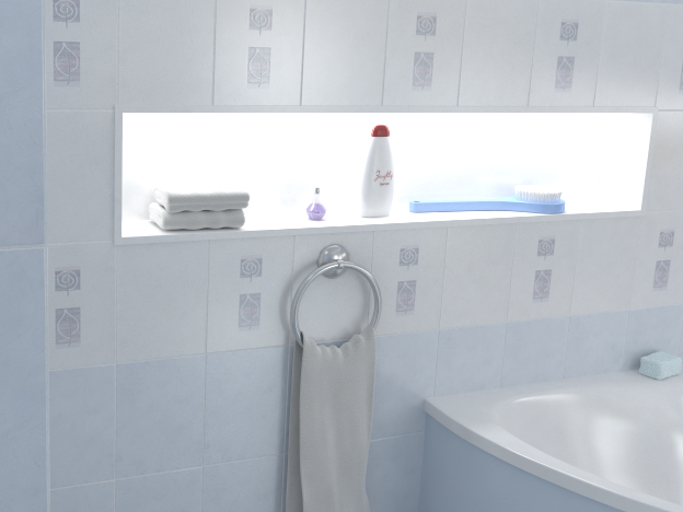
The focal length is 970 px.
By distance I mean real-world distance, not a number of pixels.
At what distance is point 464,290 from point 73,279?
47.7 inches

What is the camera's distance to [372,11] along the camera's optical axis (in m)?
2.65

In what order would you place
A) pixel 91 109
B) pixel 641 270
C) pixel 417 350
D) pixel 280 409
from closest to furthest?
pixel 91 109, pixel 280 409, pixel 417 350, pixel 641 270

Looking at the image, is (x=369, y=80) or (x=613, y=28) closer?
(x=369, y=80)

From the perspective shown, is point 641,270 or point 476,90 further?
point 641,270

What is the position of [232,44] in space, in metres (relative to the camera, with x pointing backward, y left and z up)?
(-2.48, 0.28, 0.55)

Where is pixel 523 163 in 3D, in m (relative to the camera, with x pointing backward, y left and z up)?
(-3.25, -0.60, 0.30)

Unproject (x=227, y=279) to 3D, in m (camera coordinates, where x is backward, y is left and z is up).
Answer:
(-2.62, 0.31, -0.06)

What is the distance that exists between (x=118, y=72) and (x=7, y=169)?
59.9 inches

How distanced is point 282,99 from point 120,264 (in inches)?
24.1

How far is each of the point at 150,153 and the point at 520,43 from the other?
1136 millimetres

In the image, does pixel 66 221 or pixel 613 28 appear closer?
pixel 66 221

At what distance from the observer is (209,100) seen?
2.48m

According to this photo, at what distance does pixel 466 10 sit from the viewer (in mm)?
2788

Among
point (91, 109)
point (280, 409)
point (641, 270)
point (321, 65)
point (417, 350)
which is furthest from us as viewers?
point (641, 270)

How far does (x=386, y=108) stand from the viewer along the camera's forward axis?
2732 mm

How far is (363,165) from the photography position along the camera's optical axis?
285cm

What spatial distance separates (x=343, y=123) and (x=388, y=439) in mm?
974

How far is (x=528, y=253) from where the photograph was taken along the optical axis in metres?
3.10

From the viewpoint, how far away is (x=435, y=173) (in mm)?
3096

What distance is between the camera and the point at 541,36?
2932 mm

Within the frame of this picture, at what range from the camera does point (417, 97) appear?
109 inches

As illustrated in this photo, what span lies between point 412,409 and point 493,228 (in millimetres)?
610
